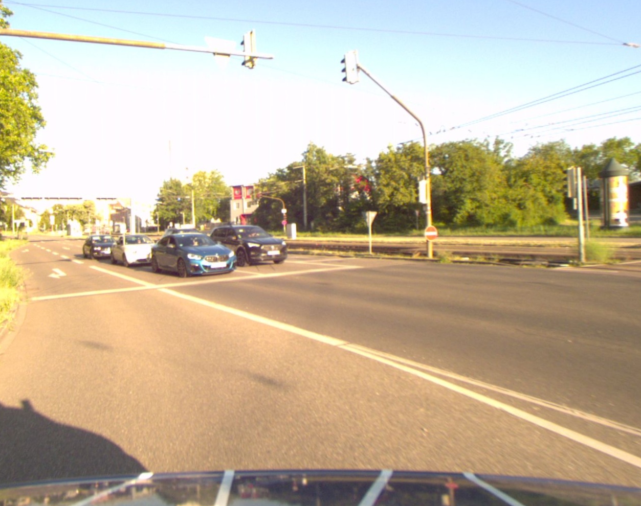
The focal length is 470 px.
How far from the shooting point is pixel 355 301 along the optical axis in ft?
33.9

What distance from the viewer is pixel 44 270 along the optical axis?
64.7ft

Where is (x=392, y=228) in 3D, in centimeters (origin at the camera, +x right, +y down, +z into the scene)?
(809, -305, 6026)

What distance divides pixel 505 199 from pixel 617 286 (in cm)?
5333

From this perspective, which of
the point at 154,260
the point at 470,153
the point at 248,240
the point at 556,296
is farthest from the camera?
the point at 470,153

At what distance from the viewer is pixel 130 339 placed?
22.8ft

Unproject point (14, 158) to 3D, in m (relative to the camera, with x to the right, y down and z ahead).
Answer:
(-27.03, -8.34, 36.39)

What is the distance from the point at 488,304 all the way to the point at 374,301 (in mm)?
2134

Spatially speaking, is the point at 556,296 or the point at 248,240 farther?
the point at 248,240

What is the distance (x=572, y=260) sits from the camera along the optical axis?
65.4 feet

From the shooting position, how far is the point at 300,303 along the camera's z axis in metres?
10.1

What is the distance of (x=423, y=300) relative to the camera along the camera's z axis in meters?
10.5

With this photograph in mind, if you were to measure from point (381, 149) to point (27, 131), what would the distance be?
138ft

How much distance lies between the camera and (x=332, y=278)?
14.4 m

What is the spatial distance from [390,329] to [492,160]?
226 feet

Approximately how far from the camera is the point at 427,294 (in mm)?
11195

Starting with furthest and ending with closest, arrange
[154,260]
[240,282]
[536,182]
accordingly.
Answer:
[536,182], [154,260], [240,282]

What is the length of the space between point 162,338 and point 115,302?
416cm

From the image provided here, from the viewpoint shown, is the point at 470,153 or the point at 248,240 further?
the point at 470,153

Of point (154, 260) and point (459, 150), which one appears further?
point (459, 150)

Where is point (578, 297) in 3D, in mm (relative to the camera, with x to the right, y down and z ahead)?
(5030, 873, 10728)

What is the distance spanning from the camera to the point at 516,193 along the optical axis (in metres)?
62.6

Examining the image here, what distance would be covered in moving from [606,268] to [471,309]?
917 cm
